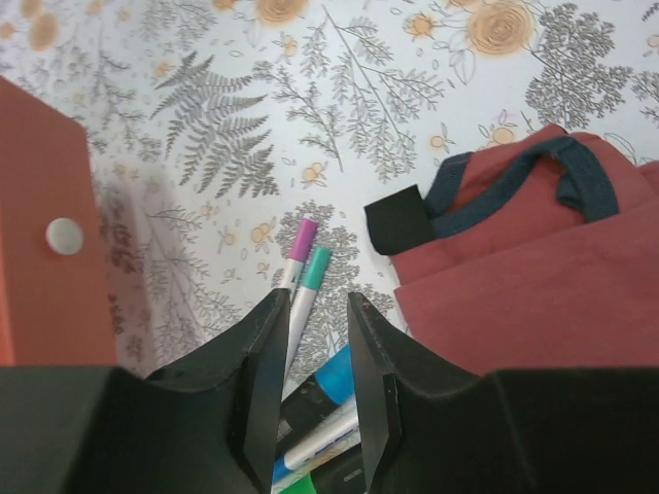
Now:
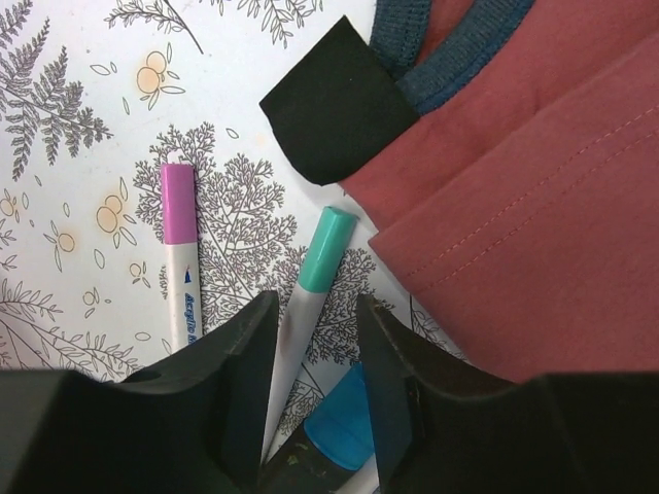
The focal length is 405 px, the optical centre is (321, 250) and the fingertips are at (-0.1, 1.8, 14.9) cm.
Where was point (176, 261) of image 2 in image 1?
[291, 269]
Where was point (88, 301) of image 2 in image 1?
[226, 274]
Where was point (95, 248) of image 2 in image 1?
[244, 247]
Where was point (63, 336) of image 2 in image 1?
[203, 289]
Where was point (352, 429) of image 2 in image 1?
[339, 374]
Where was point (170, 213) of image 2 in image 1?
[297, 243]
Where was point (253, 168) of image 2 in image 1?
[347, 235]
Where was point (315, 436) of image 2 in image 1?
[319, 379]
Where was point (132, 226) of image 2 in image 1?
[269, 243]
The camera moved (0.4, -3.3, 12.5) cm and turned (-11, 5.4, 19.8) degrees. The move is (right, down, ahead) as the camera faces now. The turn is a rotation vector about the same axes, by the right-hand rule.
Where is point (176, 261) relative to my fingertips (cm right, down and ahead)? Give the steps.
In image 1: (291, 269)
Lens distortion: small
Without the rotation = (291, 269) rotated by (11, -5.4, -19.8) degrees = (247, 208)
Disparity in x = 247 - 176 = 71 px
Pixels from centre = 247 - 321 = -74 px
Depth = (focal length · move right - pixels from centre · move ahead) / disparity = (405 · 0.4 - (-74) · 12.5) / 71 = (162 - (-925)) / 71 = 1087 / 71 = 15.3 cm
Right of the camera = (x - centre x) · depth / focal length = (176 - 321) · 15.3 / 405 = -5.5 cm
Down from the camera = (y - centre y) · depth / focal length = (261 - 250) · 15.3 / 405 = 0.4 cm
From the fingertips = (right, down, depth) - fingertips = (-5.5, 0.4, 15.3) - (-0.1, 1.8, 14.9) = (-5.4, -1.4, 0.4) cm
Would the fingertips close on that exact spot? no
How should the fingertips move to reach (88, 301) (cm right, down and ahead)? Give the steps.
In image 1: (226, 274)
Lens distortion: small
Without the rotation = (226, 274) rotated by (11, -5.4, -19.8) degrees = (186, 235)
Disparity in x = 186 - 88 = 98 px
Pixels from centre = 186 - 321 = -135 px
Depth = (focal length · move right - pixels from centre · move ahead) / disparity = (405 · 0.4 - (-135) · 12.5) / 98 = (162 - (-1687.5)) / 98 = 1849.5 / 98 = 18.9 cm
Right of the camera = (x - centre x) · depth / focal length = (88 - 321) · 18.9 / 405 = -10.9 cm
Down from the camera = (y - centre y) · depth / focal length = (301 - 250) · 18.9 / 405 = 2.4 cm
From the fingertips = (right, down, depth) - fingertips = (-10.9, 2.4, 18.9) - (-0.1, 1.8, 14.9) = (-10.8, 0.6, 4.0) cm
Would the fingertips close on that exact spot? no
